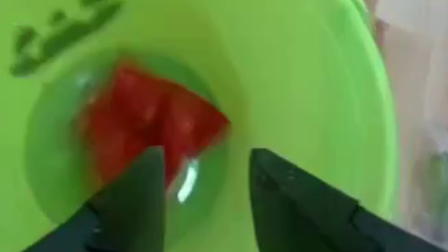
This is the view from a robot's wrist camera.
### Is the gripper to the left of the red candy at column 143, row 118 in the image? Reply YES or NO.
NO

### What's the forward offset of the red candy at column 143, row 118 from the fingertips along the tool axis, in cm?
10

